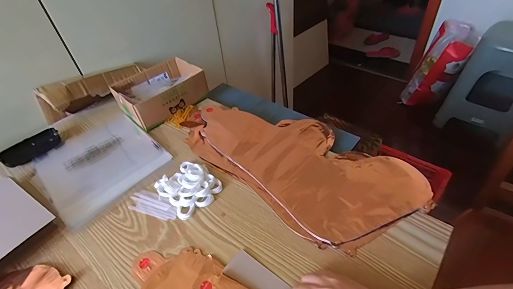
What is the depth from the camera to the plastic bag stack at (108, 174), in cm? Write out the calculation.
Edge pixels: (52, 204), (147, 134)
Actual size across the view ≈ 23.5 cm
Apparent size = √((147 - 52)² + (204 - 134)²) = 118 px
Focal length ≈ 290 px
Distance from the camera = focal length × actual size / apparent size = 290 × 23.5 / 118 = 57.8 cm
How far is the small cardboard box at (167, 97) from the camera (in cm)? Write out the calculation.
Edge pixels: (123, 111), (202, 69)
Actual size across the view ≈ 21.1 cm
Apparent size = √((202 - 123)² + (111 - 69)²) = 89 px
Distance from the camera = focal length × actual size / apparent size = 290 × 21.1 / 89 = 68.8 cm
